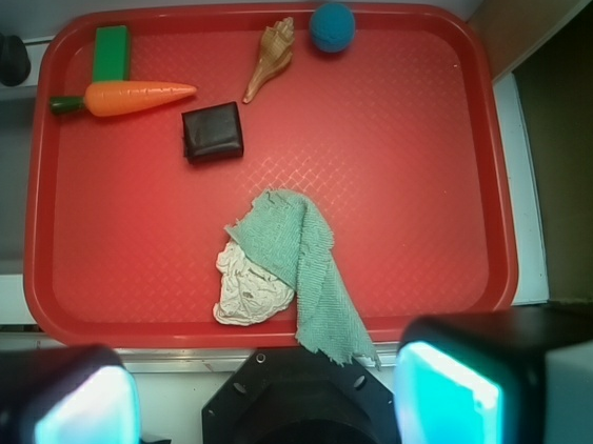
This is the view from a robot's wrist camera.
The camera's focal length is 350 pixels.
<question>I'd like to know the distance between the spot at [226, 328] and the spot at [208, 248]. I need it in inches.</question>
<answer>2.5 inches.</answer>
<question>How far away from the viewer does the shell at [270, 57] sit, in inches?</question>
<answer>11.6 inches.</answer>
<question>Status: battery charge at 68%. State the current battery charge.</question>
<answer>The battery charge is at 68%.</answer>
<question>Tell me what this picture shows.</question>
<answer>A red tray seen from above holds a green block, a carrot, a shell, a blue ball, a black wrapped block, a green cloth and a crumpled cream-coloured item, with parts of a gripper at the bottom edge.</answer>
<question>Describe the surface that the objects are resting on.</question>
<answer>They are on a red plastic tray with a textured base and a raised rim.</answer>
<question>How far is it from the shell at [270, 57] over to the spot at [171, 383], in inches?</question>
<answer>11.1 inches.</answer>
<question>How far do you reckon the spot at [368, 282] is from the spot at [154, 212], in inches?</question>
<answer>7.2 inches.</answer>
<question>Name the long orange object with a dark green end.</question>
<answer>A toy carrot.</answer>
